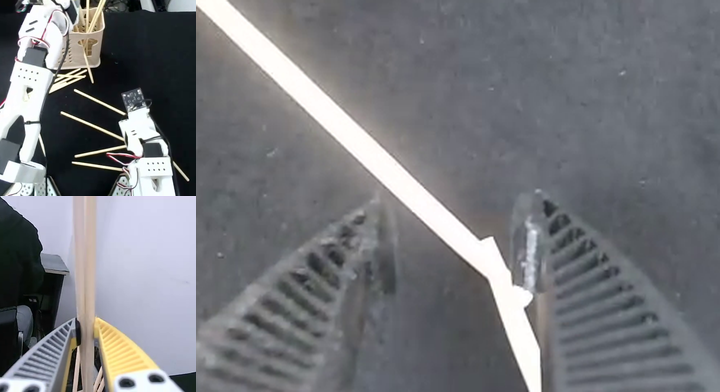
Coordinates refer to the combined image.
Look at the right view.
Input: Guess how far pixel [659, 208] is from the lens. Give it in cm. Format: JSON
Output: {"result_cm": 17.7}
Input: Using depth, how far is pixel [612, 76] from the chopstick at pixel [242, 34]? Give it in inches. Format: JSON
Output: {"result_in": 3.9}
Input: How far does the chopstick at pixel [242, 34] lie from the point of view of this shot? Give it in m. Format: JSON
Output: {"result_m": 0.164}
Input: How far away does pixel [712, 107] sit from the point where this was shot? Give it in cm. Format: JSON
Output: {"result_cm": 18.3}
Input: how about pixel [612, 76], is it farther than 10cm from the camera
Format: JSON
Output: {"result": true}
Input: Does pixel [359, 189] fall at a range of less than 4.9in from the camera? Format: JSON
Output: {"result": false}
